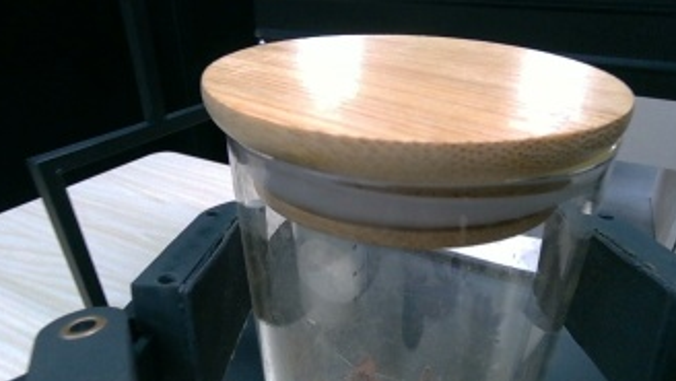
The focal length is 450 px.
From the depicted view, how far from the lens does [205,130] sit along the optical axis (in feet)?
5.151

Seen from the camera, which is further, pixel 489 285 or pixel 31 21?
pixel 31 21

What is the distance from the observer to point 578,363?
271 millimetres

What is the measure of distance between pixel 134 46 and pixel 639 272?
288 mm

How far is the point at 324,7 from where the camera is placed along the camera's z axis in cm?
33.2

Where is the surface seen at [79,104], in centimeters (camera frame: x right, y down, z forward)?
(-66.4, -22.2, 118.0)

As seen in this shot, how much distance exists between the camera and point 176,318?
68mm

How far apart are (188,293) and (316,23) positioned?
1.011 feet

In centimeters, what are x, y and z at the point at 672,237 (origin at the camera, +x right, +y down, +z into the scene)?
(109.1, 15.4, 139.2)

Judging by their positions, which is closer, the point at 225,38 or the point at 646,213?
the point at 225,38

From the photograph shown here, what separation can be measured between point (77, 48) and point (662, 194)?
6.512ft

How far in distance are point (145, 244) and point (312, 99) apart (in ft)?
1.341

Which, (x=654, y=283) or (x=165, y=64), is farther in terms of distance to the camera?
(x=165, y=64)

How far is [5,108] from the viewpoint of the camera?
3.351ft

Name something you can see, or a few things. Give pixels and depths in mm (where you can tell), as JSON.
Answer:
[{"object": "round bamboo lid", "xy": [417, 99], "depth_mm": 54}, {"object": "clear glass jar", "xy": [409, 291]}]

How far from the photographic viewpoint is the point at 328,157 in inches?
1.80

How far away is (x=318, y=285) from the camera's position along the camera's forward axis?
0.056m

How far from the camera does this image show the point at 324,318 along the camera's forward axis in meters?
0.058
